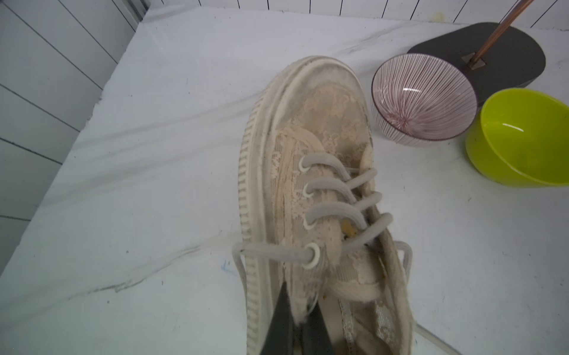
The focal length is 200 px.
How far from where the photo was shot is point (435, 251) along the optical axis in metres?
0.217

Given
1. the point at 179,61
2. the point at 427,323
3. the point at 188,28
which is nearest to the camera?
the point at 427,323

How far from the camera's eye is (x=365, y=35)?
0.329 meters

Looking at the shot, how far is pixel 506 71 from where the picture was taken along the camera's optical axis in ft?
0.905

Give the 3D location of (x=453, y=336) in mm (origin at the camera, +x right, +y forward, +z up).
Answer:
(155, 192, -144)

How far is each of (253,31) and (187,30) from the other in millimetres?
112

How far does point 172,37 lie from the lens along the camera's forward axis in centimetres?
33.3

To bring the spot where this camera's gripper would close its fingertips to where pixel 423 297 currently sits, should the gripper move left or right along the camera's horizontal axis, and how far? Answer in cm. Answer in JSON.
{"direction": "right", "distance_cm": 13.4}

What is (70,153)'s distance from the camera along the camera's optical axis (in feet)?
0.860

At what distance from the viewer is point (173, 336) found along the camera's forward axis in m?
0.194

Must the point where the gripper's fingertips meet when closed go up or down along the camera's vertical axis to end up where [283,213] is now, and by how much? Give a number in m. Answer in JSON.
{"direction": "up", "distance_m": 0.036}

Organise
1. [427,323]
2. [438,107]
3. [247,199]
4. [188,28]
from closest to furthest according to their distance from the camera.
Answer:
[247,199], [427,323], [438,107], [188,28]

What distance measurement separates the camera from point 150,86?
29.8cm

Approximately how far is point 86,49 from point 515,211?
632 millimetres

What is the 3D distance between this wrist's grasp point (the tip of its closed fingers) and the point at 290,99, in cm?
9.2

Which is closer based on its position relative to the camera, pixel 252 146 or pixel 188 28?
pixel 252 146

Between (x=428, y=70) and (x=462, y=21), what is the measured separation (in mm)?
206

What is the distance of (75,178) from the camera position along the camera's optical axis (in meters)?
0.250

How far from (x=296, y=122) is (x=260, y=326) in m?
0.089

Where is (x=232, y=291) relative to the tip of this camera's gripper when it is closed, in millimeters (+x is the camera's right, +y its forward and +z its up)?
(-62, 111, -60)

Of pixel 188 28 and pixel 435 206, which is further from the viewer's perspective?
pixel 188 28

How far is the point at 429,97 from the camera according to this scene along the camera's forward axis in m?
0.256

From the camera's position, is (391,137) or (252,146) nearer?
(252,146)

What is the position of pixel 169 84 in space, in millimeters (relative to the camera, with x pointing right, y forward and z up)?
(-185, 299, 132)

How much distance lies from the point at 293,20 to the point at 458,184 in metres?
0.343

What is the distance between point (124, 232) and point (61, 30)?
29.9 cm

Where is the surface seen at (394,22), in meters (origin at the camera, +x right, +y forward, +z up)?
(0.174, 0.342, 0.251)
